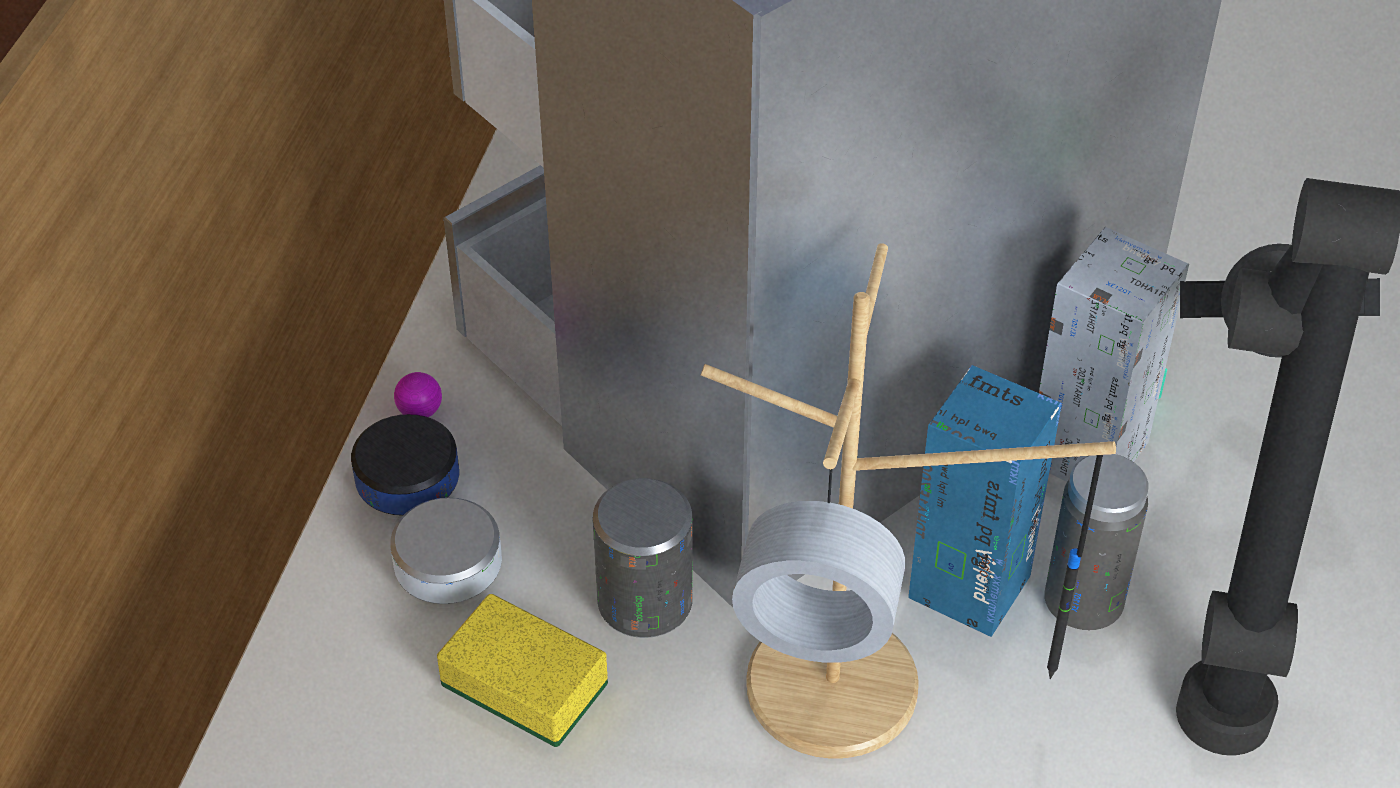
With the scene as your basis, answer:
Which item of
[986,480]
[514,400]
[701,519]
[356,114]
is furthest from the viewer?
[356,114]

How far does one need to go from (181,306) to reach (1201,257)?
0.895 m

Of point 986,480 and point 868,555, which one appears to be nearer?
point 868,555

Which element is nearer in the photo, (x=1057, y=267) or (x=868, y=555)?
(x=868, y=555)

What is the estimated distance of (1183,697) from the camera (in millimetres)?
1608

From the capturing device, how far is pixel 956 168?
4.977 ft

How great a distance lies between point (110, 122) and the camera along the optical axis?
164.9 cm

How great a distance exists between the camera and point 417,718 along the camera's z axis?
5.360 feet

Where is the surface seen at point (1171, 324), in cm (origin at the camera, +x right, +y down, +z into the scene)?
(36.6, -5.4, 170.1)

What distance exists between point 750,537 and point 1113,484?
34.9 cm

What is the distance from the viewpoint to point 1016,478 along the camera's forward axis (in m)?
1.544

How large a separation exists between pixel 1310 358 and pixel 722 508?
0.448m

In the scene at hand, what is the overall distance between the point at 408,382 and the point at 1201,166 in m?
0.775

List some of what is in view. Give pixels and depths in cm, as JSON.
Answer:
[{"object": "can", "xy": [643, 557], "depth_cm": 160.5}, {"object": "box", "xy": [1111, 344], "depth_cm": 165.5}]

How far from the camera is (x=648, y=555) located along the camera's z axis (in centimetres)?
160.4

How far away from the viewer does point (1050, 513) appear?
1766 mm

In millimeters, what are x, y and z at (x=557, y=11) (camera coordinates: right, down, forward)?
(-94, -253, 1452)

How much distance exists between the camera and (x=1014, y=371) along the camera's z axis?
5.785ft
